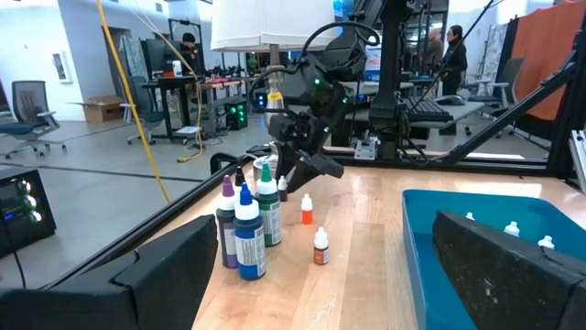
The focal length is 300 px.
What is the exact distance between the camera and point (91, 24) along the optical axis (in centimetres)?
493.5

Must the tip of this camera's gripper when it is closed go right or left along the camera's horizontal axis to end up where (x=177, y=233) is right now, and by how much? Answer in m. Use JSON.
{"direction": "left", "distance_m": 0.045}

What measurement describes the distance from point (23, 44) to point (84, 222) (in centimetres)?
451.8

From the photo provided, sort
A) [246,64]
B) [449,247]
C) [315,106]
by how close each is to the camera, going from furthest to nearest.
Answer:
[246,64] → [315,106] → [449,247]

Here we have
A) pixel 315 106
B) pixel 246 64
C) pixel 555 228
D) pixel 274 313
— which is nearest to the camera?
pixel 274 313

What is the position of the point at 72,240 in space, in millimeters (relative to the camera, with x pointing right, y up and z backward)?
(-1421, -463, -1872)

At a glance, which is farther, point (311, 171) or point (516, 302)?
point (311, 171)

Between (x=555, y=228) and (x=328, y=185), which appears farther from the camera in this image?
(x=328, y=185)

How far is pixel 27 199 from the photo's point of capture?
1869 millimetres

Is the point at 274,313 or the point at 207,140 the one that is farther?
the point at 207,140

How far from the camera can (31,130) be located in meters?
3.585

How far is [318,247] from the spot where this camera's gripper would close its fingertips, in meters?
0.284

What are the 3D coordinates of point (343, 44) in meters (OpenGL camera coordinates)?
(0.082, 0.209, -0.501)

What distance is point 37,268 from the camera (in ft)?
5.296

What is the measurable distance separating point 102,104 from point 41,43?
4.036ft

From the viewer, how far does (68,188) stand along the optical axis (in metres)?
2.669

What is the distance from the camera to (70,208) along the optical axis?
2.293 metres

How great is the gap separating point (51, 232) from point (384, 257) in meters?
2.407

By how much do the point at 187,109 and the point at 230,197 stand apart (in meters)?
3.749

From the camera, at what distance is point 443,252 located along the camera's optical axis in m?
0.098

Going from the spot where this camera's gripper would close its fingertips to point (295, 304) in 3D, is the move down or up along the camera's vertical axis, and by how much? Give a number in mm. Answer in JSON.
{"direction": "down", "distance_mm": 128}

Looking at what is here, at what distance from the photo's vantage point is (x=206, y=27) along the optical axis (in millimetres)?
5096

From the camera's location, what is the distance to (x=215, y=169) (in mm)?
743

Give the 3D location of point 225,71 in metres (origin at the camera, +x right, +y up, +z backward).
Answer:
(-1.036, 1.426, -4.398)

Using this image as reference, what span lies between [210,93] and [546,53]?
3.937 metres

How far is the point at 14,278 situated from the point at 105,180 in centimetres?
143.2

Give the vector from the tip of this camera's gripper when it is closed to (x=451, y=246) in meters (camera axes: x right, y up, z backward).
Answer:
(0.039, -0.006, 0.016)
